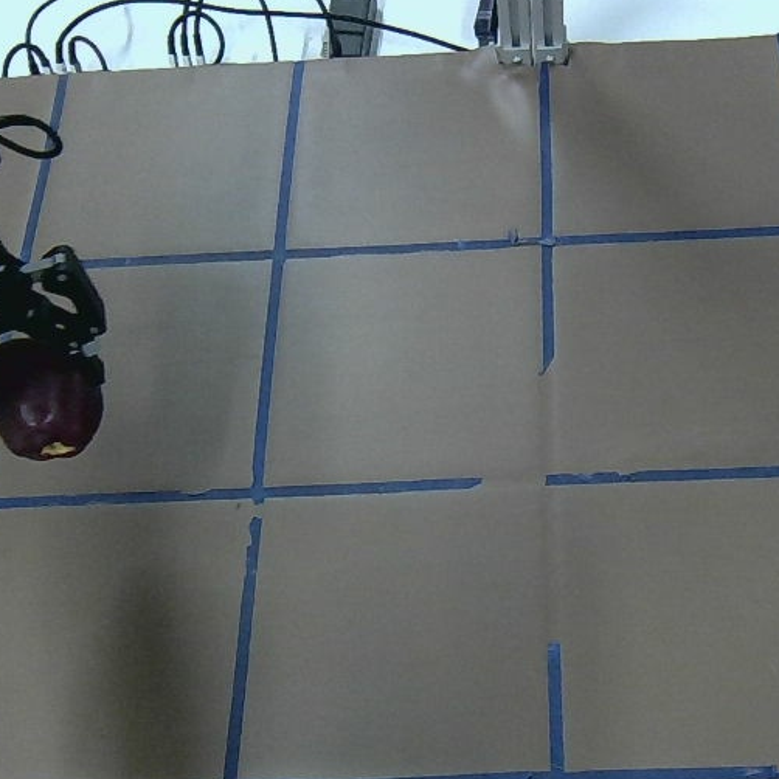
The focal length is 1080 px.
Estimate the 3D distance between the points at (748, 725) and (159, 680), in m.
0.448
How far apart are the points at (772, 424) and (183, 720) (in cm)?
52.2
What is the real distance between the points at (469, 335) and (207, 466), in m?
0.249
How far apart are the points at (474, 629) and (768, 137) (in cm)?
54.6
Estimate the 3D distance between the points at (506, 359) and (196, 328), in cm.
27.9
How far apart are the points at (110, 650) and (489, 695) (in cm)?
29.7
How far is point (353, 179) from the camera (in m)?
1.029
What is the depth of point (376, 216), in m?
0.999
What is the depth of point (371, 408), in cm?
91.8
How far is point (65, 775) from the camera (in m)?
0.803
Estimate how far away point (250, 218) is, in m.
1.012
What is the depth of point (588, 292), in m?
0.955
